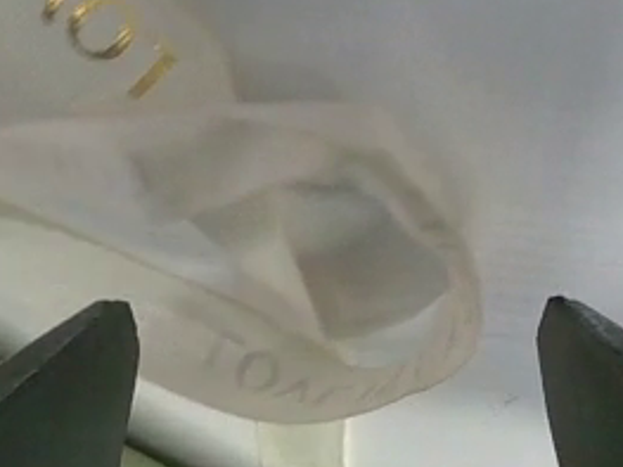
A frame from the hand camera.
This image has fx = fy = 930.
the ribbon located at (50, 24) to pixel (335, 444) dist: 132 millimeters
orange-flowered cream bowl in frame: nope
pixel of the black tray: not in this picture
